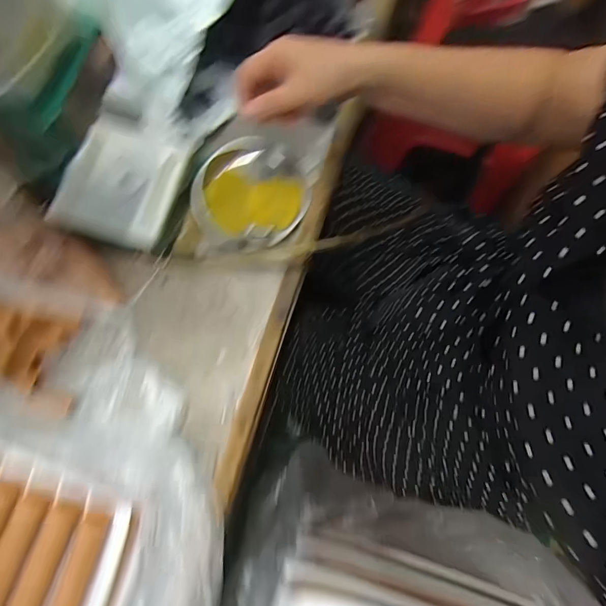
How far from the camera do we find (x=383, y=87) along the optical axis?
1.165 ft

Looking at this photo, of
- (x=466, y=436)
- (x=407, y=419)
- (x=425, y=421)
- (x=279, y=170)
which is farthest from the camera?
(x=279, y=170)

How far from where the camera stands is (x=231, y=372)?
418 mm

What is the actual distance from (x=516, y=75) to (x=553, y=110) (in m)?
0.056

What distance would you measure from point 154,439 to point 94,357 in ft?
0.359

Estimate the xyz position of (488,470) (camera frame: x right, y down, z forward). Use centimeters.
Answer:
(16.1, 14.5, 32.7)

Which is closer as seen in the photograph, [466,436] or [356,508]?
[466,436]

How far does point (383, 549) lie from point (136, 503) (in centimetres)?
38.0

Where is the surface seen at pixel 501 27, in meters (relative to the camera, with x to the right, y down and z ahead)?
(0.349, -0.485, 0.662)

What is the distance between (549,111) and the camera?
0.378 m

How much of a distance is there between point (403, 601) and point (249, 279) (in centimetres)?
37.5

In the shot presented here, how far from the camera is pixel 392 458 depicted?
1.460 ft

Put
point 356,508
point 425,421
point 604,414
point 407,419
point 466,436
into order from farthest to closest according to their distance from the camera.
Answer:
1. point 356,508
2. point 407,419
3. point 425,421
4. point 466,436
5. point 604,414

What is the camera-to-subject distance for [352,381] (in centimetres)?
49.0

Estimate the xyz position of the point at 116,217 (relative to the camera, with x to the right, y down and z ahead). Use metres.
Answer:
(-0.199, -0.091, 0.399)

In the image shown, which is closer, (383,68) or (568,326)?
(568,326)

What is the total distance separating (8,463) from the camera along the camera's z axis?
0.345m

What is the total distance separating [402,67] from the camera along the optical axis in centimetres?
34.6

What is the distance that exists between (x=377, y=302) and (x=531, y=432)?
337 millimetres

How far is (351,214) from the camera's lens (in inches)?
21.60

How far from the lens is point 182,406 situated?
40.2 cm

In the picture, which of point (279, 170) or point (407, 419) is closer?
point (407, 419)

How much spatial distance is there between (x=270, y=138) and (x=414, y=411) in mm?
360
